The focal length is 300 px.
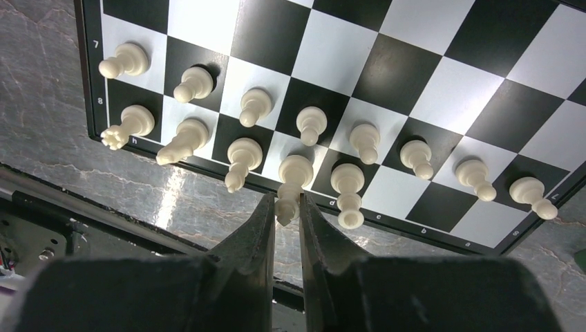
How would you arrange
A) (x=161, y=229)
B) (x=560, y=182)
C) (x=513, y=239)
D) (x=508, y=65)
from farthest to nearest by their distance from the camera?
(x=161, y=229)
(x=513, y=239)
(x=560, y=182)
(x=508, y=65)

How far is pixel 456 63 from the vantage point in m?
0.135

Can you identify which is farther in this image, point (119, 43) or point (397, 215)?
point (397, 215)

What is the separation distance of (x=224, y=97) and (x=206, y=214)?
0.107 m

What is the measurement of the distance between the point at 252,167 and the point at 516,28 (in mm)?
138

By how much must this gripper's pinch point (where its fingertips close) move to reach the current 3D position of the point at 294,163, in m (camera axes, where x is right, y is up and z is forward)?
(0.003, 0.019, 0.015)

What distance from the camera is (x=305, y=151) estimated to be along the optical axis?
0.169 m

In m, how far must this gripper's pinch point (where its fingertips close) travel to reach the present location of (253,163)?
0.033

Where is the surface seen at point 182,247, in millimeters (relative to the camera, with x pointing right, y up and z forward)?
(-94, -70, 256)

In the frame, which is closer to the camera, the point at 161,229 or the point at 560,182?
the point at 560,182

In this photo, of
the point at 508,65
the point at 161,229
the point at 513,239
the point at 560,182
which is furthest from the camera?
the point at 161,229

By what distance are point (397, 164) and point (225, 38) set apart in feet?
0.368

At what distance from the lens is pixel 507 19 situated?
124 millimetres

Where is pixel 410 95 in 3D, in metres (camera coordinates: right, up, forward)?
(0.058, 0.035, 0.145)

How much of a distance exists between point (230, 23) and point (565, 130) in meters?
0.171

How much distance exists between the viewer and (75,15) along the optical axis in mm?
144

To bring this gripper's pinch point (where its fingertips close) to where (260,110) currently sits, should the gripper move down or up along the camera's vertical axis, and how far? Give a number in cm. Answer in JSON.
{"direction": "up", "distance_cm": 4.5}

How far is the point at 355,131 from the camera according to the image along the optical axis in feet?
0.509

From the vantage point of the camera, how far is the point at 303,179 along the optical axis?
0.160m

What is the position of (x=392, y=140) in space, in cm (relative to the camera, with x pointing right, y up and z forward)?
(5.4, 1.4, 16.0)

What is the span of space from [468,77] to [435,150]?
4.0 cm

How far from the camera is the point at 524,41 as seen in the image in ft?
0.417

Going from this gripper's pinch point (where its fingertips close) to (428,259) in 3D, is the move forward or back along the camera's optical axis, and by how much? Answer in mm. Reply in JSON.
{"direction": "back", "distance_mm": 116}

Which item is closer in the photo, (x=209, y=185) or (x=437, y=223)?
(x=437, y=223)

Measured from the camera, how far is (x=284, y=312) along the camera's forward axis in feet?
0.950

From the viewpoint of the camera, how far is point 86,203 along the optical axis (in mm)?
242
